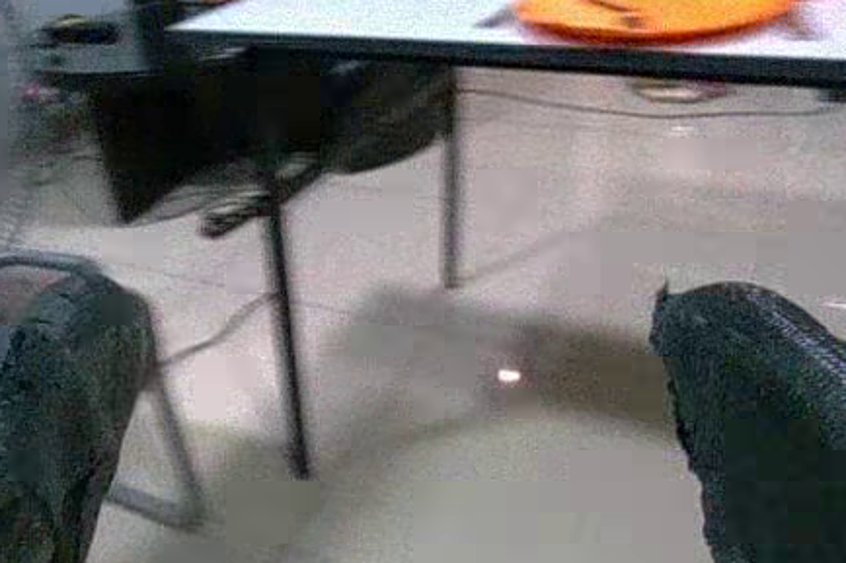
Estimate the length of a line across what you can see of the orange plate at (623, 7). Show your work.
Physical size ~ 21.6 cm
Endpoints: (517, 6), (786, 11)
Apparent size = sqrt((786 - 517)**2 + (11 - 6)**2) = 269 px
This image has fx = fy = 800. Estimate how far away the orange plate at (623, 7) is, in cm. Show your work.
Distance = focal length * physical size / apparent size = 800 * 21.6 / 269 = 64.2 cm
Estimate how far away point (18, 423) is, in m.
0.07
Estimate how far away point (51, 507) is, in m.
0.07
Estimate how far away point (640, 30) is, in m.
0.62
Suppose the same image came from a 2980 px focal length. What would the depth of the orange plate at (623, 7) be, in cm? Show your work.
Distance = focal length * physical size / apparent size = 2980 * 21.6 / 269 = 239.3 cm
